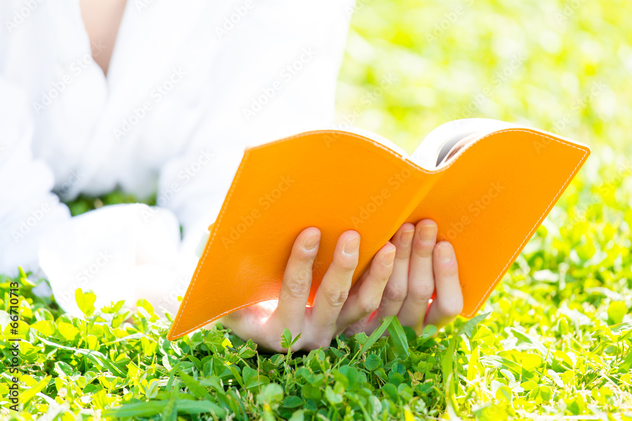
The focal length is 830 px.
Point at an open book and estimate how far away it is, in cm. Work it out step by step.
Position in the image: (376, 204)
Edges: (205, 245), (584, 160)
Apparent size = √((584 - 205)² + (245 - 160)²) = 388 px
Actual size ≈ 22.0 cm
Distance from the camera = focal length × actual size / apparent size = 830 × 22.0 / 388 = 47.1 cm
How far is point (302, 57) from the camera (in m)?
0.65
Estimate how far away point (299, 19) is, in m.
0.65
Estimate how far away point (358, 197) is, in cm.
45.7
